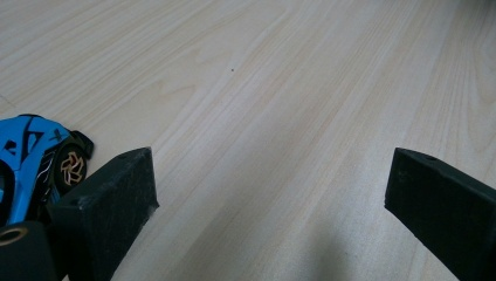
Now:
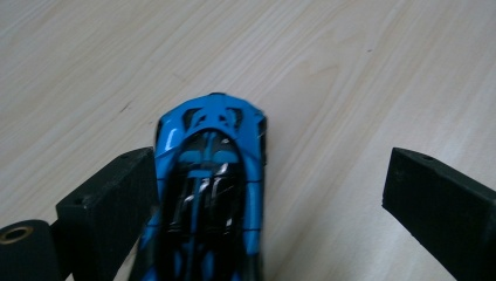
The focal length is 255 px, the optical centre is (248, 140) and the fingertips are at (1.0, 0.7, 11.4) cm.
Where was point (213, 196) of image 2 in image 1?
out of view
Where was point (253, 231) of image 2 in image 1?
out of view
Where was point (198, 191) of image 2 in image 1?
out of view
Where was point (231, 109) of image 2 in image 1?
[33, 133]
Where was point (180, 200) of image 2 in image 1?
out of view
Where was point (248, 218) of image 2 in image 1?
out of view
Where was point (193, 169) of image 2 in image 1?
out of view
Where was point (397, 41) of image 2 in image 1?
[263, 61]
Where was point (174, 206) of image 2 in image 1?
out of view
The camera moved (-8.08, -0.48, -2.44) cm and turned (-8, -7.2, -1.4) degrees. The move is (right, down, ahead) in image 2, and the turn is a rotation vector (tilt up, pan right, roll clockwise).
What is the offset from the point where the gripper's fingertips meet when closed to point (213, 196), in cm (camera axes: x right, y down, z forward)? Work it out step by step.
Match in image 1: out of view, so can't triangulate
Depth by eye ~ 12.5 cm
Right of the camera = (x - centre x) * depth / focal length = (213 - 248) * 12.5 / 255 = -1.7 cm
Down from the camera = (y - centre y) * depth / focal length = (196 - 140) * 12.5 / 255 = 2.7 cm
Offset = (right, down, depth) - fingertips = (-1.7, 2.7, 12.5) - (1.0, 0.7, 11.4) = (-2.7, 2.0, 1.1) cm
Between the fingers? no
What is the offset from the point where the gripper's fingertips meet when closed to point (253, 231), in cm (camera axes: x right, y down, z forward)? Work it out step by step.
Match in image 1: out of view, so can't triangulate
Depth by eye ~ 12.5 cm
Right of the camera = (x - centre x) * depth / focal length = (253 - 248) * 12.5 / 255 = 0.2 cm
Down from the camera = (y - centre y) * depth / focal length = (231 - 140) * 12.5 / 255 = 4.5 cm
Offset = (right, down, depth) - fingertips = (0.2, 4.5, 12.5) - (1.0, 0.7, 11.4) = (-0.8, 3.8, 1.1) cm
Between the fingers? no
